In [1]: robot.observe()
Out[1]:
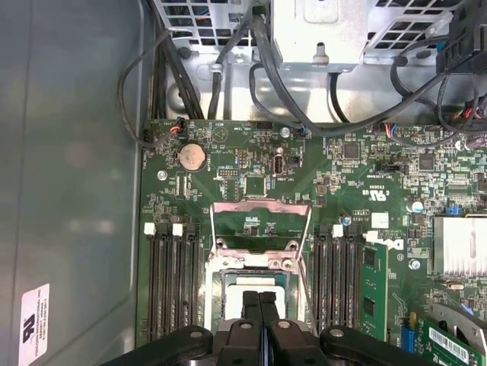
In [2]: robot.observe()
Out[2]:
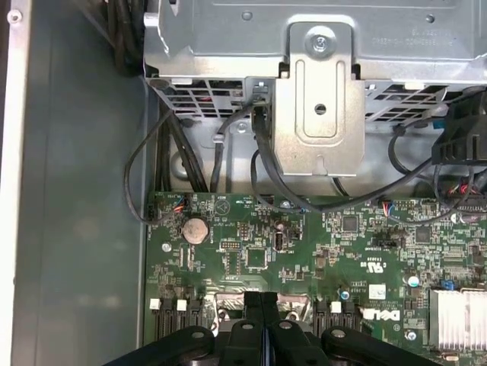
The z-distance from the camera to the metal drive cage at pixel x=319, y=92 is 16.2 cm.
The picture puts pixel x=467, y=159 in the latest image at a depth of 16.7 cm.
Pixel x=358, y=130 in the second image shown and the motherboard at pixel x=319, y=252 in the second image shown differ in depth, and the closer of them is pixel x=358, y=130 in the second image shown.
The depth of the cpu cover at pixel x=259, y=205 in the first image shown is 22.8 cm.
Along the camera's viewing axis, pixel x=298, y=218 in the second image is 24.1 cm out.
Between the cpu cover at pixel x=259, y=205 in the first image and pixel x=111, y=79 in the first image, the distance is 13.0 cm.
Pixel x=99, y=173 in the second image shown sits 16.8 cm from the camera.
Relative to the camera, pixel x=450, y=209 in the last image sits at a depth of 22.7 cm.
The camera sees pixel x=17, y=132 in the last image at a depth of 9.6 cm.
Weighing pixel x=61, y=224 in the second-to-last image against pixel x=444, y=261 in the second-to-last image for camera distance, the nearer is pixel x=61, y=224 in the second-to-last image.
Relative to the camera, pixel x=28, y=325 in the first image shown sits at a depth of 11.9 cm.
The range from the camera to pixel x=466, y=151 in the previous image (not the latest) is 23.2 cm.
